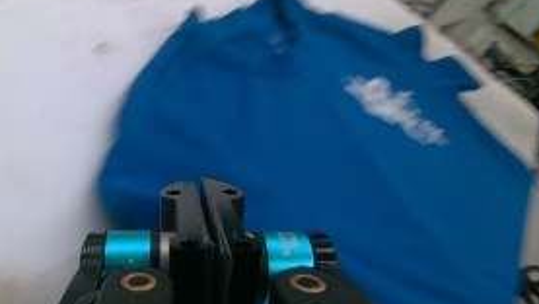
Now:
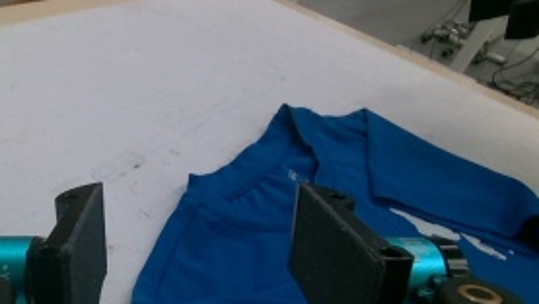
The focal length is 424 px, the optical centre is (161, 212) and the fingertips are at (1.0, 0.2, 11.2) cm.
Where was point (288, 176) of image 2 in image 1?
[271, 40]
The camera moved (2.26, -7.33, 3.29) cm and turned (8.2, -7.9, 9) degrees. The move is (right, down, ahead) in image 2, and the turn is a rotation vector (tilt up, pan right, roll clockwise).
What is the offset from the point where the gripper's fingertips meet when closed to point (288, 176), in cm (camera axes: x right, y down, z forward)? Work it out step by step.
In image 1: (271, 40)
Lens distortion: small
With the camera's turn undone = (271, 40) rotated by (-8.2, 7.9, -9) degrees = (305, 82)
Parallax in y = 82 − 176 = -94 px
Pixels from centre = 82 − 212 = -130 px
Depth = (focal length × move down − pixels from centre × move ahead) ÷ parallax = (424 × (-7.33) − (-130) × 3.29) ÷ (-94) = (-3107.92 − (-427.7)) ÷ (-94) = -2680.22 ÷ (-94) = 28.5 cm
Right of the camera = (x − centre x) × depth ÷ focal length = (288 − 161) × 28.5 ÷ 424 = 8.5 cm
Down from the camera = (y − centre y) × depth ÷ focal length = (176 − 212) × 28.5 ÷ 424 = -2.4 cm
Offset = (right, down, depth) − fingertips = (8.5, -2.4, 28.5) − (1.0, 0.2, 11.2) = (7.5, -2.6, 17.3) cm
Would the fingertips close on that exact spot? no
